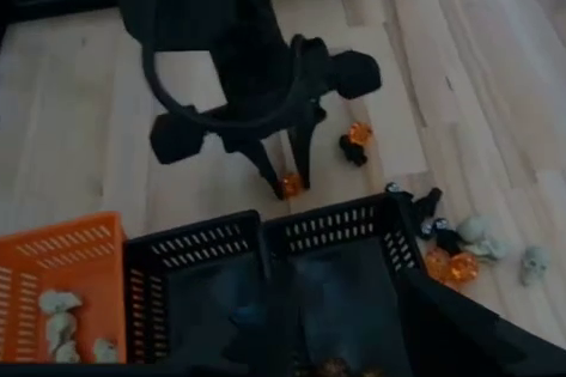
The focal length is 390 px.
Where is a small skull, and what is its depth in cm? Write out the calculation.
Location: (535, 263)
Endpoints: (527, 286), (540, 247)
Size in the image = √((540 - 527)² + (286 - 247)²) = 41 px
Real size ≈ 3.5 cm
Depth = focal length × real size / size in the image = 390 × 3.5 / 41 = 33.3 cm
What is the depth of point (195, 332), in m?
0.32
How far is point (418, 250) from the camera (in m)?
0.28
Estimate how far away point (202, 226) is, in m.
0.30
